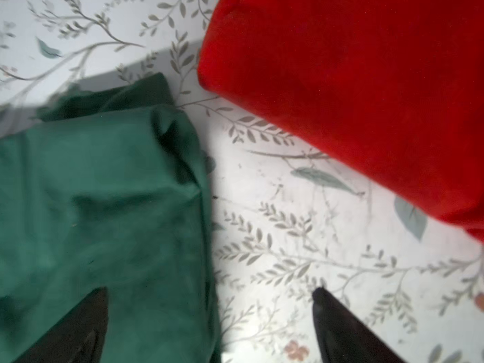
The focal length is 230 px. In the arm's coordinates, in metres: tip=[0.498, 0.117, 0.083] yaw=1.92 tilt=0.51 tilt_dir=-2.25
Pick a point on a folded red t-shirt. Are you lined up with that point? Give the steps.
Folded red t-shirt: at (392, 94)
Going straight down, the gripper lands at: (236, 244)
Error right in the image ≈ 0.073 m
Error up in the image ≈ 0.080 m
Image right, in the arm's axes = (cos(yaw), sin(yaw)) = (cos(1.92), sin(1.92)) = (-0.342, 0.940)
Image up, in the arm's axes = (-sin(yaw), cos(yaw)) = (-0.940, -0.342)
Move = error right × image right + error up × image up = 0.073 × (-0.342, 0.940) + 0.080 × (-0.940, -0.342) = (-0.100, 0.041) m
Goal = tip + move = (0.498, 0.117) + (-0.100, 0.041) = (0.398, 0.158) m
Distance to move = √((-0.100)² + 0.041²) = 0.108 m
Lined up (within 0.02 m)? 0.108 ≥ 0.02, so no
